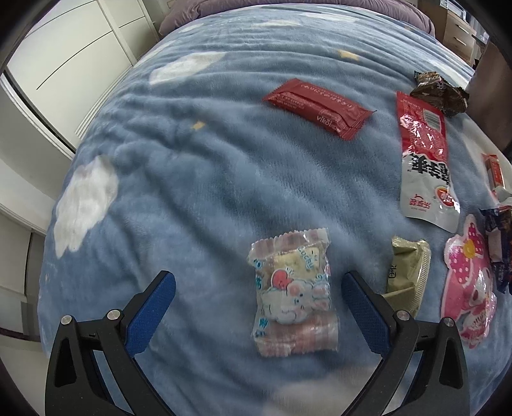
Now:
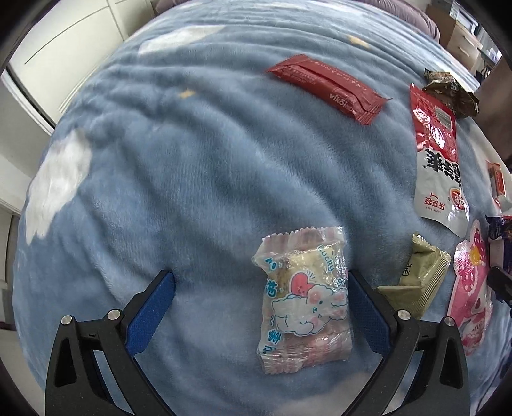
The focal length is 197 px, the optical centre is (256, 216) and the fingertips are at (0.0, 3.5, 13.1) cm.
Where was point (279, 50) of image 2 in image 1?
[274, 76]
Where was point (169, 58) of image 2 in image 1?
[179, 89]
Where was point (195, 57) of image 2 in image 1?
[201, 88]
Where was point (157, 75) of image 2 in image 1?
[170, 107]
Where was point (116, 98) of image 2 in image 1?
[135, 127]
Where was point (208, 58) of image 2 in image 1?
[213, 89]
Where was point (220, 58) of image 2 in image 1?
[224, 89]
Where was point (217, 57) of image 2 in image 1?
[221, 87]
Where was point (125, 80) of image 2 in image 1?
[142, 110]
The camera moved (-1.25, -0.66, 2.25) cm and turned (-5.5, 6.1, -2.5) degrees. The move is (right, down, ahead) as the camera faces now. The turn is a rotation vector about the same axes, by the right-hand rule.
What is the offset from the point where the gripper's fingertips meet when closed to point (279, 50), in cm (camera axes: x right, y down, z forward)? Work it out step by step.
Same point in image 1: (274, 76)
Lens distortion: too large to triangulate
Depth by eye ≈ 13.6 cm
Right of the camera ≈ 2.1 cm
Down from the camera ≈ -15.7 cm
From the fingertips = (right, down, depth) − fingertips = (2.1, -15.7, 13.6) − (0.0, 3.5, 13.1) = (2.1, -19.2, 0.5) cm
Between the fingers? no
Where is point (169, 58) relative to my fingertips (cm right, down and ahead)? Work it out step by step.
Same point in image 1: (179, 89)
Lens distortion: too large to triangulate
Depth by eye ≈ 15.1 cm
Right of the camera ≈ -9.8 cm
Down from the camera ≈ -17.7 cm
From the fingertips = (right, down, depth) − fingertips = (-9.8, -17.7, 15.1) − (0.0, 3.5, 13.1) = (-9.8, -21.2, 2.0) cm
Between the fingers? no
